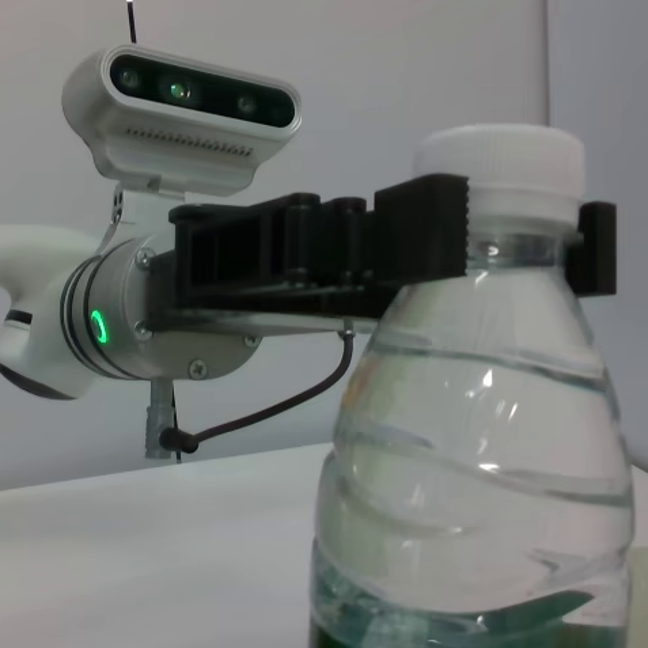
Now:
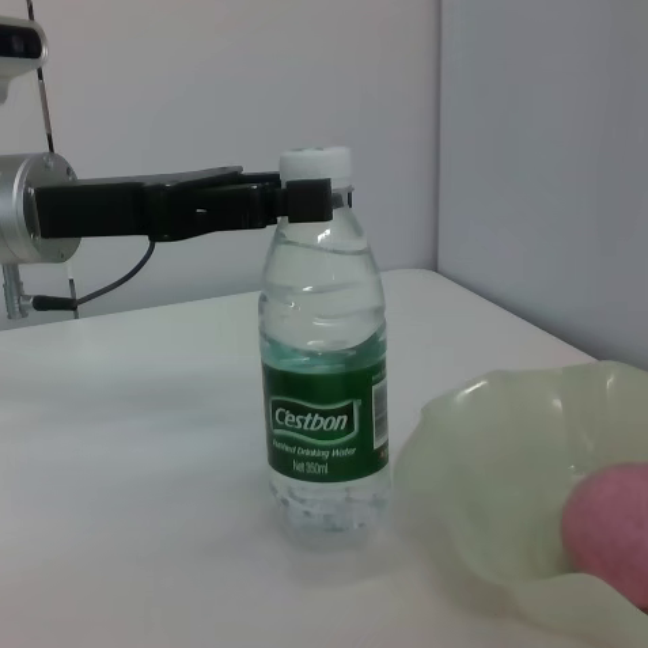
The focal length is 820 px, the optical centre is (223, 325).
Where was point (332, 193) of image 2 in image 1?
moved
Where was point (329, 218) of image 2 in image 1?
moved
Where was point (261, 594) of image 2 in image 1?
out of view
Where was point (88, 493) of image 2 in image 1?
out of view
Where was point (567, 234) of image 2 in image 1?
out of view
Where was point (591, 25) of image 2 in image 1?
out of view
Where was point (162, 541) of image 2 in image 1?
out of view
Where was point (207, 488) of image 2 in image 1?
out of view
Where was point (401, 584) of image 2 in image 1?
out of view
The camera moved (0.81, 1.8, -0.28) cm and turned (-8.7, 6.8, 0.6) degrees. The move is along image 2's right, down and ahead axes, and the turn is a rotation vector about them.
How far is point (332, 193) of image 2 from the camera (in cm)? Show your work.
Match in image 1: it moved, so can't triangulate
Depth ≈ 34.4 cm
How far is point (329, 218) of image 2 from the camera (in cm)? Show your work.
Match in image 1: it moved, so can't triangulate
Depth ≈ 34.5 cm
